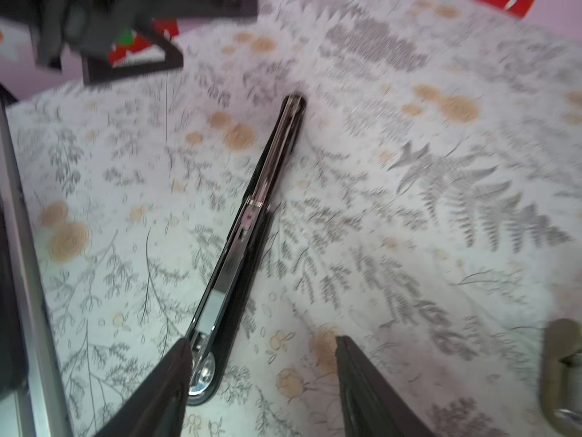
Prompt: Estimate depth: the spot at (x=380, y=347). [cm]
Response: The camera is 19.5cm from the spot at (x=380, y=347).

Prompt: If I drew a straight line from the spot at (x=188, y=217) to the spot at (x=266, y=378), how long would it be (cm)?
Response: Roughly 14.9cm in a straight line.

Prompt: delta depth the spot at (x=357, y=133) vs the spot at (x=438, y=219) (cm)?
Response: My estimate is 4.6cm.

Prompt: From the camera's point of view, is the spot at (x=188, y=217) more than 10cm away? Write 1 for yes and 0 for no.
Response: 1

Prompt: Verify: the spot at (x=483, y=200) has smaller depth from the camera than the spot at (x=266, y=378). Write 1 for yes and 0 for no.
Response: 0

Prompt: Q: distance between the spot at (x=438, y=219) and the spot at (x=11, y=409) (cm)?
Response: The distance is about 37.2cm.

Prompt: Find the distance between the spot at (x=11, y=409) and the camera. [cm]
Response: Around 15.7cm.

